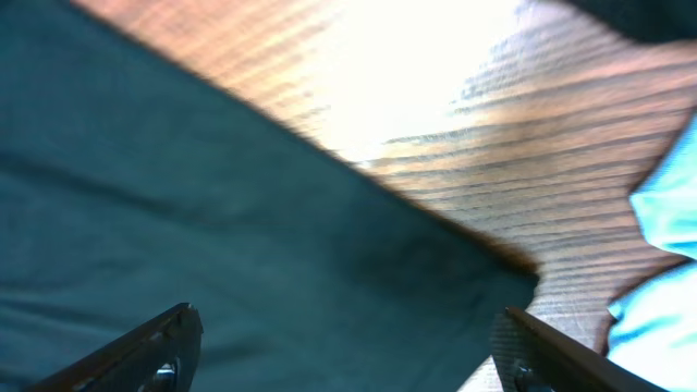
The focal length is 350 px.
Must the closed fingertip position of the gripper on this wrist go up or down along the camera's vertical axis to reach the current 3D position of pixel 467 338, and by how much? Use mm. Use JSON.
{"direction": "down", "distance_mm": 46}

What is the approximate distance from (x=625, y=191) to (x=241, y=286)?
221mm

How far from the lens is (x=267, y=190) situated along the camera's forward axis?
21.0 cm

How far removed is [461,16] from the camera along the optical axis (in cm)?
15.2

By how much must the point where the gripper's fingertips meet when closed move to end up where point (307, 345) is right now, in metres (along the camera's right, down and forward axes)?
(-0.025, 0.067, 0.142)

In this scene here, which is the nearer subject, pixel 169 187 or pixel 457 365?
pixel 457 365

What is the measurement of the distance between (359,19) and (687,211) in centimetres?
16.0

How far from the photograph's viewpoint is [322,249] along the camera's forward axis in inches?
8.27

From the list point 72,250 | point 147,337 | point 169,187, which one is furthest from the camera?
point 72,250

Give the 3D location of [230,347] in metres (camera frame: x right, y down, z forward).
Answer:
(-0.085, 0.114, 0.260)

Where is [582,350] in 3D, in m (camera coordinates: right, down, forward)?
(0.045, 0.030, 0.067)

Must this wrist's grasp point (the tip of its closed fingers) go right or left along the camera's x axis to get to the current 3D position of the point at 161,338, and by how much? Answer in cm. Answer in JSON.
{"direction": "left", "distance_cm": 3.9}

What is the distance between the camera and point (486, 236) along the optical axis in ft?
0.584

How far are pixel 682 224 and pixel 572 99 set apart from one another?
0.067 m

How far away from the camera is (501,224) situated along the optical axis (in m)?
0.174

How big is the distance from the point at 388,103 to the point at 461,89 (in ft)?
0.113

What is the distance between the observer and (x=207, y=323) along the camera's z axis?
260 millimetres

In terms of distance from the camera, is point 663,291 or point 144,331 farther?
point 663,291

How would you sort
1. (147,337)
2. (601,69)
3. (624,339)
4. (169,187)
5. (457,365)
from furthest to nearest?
1. (169,187)
2. (457,365)
3. (624,339)
4. (601,69)
5. (147,337)

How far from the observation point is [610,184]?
15.3 cm

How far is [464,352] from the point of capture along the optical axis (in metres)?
0.201

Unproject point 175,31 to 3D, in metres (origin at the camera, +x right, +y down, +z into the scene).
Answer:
(-0.097, -0.093, 0.200)

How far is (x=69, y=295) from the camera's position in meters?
0.300

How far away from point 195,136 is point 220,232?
0.207ft

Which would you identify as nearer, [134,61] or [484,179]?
[484,179]

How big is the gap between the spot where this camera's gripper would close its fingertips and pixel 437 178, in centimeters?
10.4
